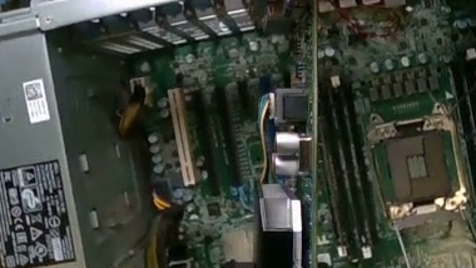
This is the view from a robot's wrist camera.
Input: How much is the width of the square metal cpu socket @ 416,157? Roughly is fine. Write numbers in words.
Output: five centimetres
